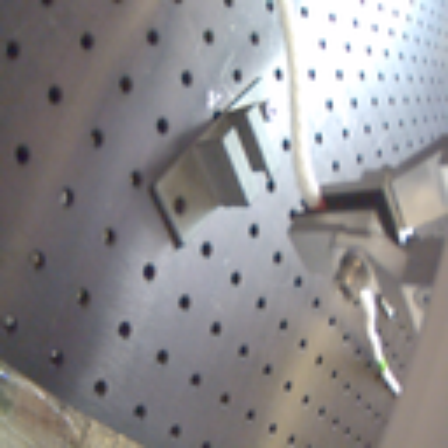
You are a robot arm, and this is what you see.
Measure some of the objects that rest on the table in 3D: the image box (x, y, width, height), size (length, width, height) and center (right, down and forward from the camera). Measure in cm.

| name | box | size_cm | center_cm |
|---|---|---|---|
| gray metal bracket | [154, 84, 126, 161] | [7.9, 3.8, 2.8] | [0.5, -2.2, 18.8] |

